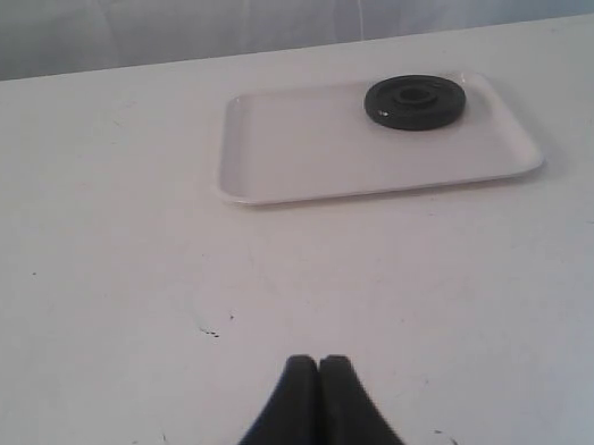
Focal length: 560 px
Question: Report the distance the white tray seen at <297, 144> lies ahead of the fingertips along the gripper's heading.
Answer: 39.1 centimeters

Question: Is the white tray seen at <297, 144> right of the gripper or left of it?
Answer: Left

